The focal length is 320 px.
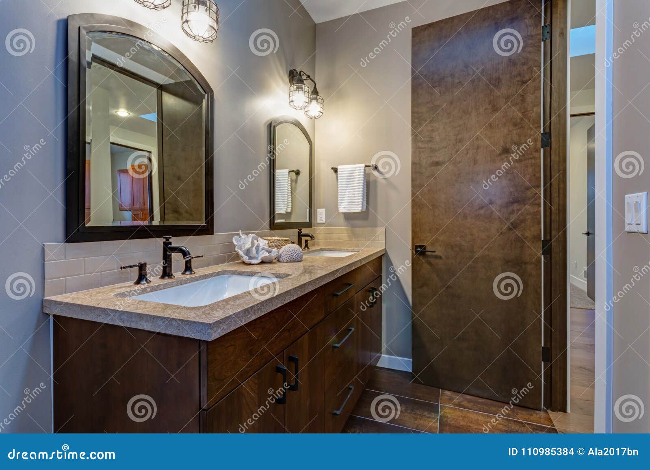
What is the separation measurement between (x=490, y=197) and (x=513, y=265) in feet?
1.55

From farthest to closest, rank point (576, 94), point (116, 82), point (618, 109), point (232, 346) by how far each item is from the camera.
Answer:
point (576, 94) > point (116, 82) > point (618, 109) > point (232, 346)

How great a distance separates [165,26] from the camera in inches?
52.7

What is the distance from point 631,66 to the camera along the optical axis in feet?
2.95

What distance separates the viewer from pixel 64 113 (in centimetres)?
100

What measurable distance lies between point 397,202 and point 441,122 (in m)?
0.65

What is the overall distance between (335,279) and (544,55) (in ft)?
6.44

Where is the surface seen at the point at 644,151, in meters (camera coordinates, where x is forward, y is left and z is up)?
(0.83, -0.84, 0.22)

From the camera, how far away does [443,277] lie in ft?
7.41

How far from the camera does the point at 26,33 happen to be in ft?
3.00

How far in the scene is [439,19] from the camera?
2.34 m

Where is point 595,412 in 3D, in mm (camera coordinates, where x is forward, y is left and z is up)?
(1162, -997, -653)

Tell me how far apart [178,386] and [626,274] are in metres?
1.30

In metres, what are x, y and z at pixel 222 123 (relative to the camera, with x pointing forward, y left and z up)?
(1.68, 0.55, 0.59)

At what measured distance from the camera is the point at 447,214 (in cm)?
224

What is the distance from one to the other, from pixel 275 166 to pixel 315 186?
0.62 meters

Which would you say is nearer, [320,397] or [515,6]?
[320,397]

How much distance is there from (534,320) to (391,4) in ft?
8.37

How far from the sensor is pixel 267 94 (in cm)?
210

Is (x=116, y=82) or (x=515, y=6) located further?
(x=515, y=6)

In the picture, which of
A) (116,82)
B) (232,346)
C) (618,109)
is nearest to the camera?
(232,346)

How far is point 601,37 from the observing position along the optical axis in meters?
1.09

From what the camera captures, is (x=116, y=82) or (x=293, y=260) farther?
(x=293, y=260)
